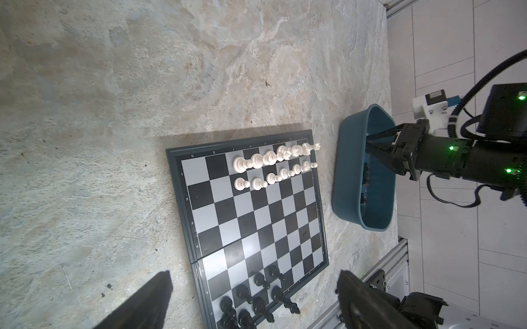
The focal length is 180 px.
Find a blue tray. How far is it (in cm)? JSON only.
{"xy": [370, 214], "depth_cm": 45.6}
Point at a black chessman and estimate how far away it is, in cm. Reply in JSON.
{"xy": [277, 294], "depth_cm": 28.1}
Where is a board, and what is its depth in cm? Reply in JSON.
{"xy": [249, 230], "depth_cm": 26.1}
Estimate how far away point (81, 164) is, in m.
0.177
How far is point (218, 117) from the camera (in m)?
0.256
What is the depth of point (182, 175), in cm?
20.9
